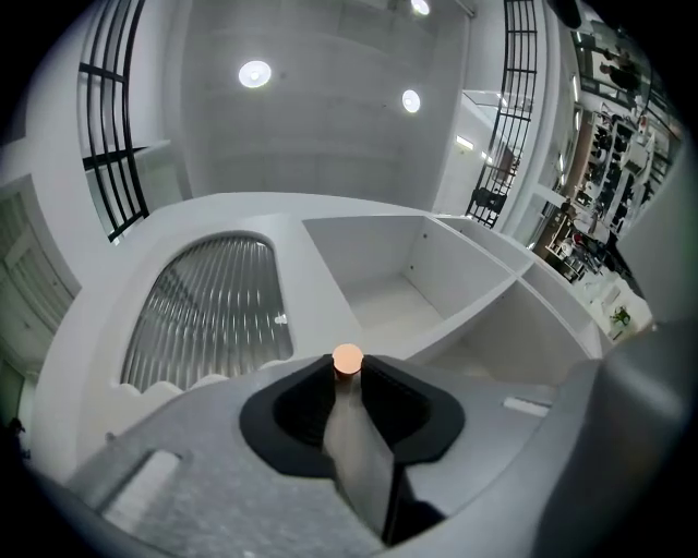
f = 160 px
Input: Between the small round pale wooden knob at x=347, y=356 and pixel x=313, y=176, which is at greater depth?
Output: pixel x=313, y=176
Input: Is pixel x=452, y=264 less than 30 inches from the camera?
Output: yes
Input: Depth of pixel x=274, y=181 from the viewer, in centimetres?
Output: about 367.5 centimetres
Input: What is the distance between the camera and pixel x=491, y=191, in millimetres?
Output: about 2979 millimetres
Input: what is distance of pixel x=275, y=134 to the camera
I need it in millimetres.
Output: about 2929 millimetres
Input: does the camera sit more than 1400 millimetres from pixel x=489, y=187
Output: yes
